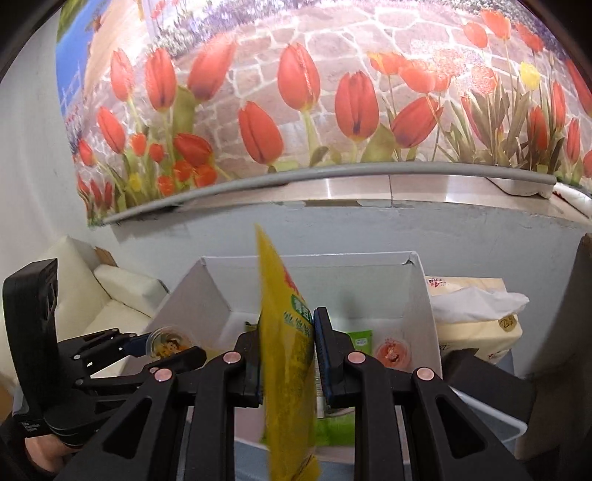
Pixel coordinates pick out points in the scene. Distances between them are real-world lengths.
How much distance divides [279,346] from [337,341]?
29 millimetres

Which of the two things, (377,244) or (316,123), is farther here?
(377,244)

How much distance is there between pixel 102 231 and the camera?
2.472ft

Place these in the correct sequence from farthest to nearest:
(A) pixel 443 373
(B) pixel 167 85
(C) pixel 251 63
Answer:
(B) pixel 167 85, (C) pixel 251 63, (A) pixel 443 373

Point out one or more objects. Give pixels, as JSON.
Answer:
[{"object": "yellow pouch", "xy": [286, 333]}]

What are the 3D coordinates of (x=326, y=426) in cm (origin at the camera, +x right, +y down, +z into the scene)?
(3.6, 17.8, 18.7)

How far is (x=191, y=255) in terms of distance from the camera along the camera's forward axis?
0.571m

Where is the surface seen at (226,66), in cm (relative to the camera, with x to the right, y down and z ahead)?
(-9.4, -27.2, 23.3)

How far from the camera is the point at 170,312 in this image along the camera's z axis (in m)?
0.251

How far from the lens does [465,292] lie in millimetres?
168

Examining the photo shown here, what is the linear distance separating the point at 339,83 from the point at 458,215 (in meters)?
0.256

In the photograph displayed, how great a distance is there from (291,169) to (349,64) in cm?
18.0

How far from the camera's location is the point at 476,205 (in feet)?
0.846

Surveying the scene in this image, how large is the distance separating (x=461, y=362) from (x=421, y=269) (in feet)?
0.346

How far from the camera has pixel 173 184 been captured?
1.284 ft

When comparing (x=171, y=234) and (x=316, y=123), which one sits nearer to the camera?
(x=316, y=123)

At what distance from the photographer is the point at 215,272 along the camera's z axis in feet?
1.056

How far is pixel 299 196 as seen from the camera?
383 mm
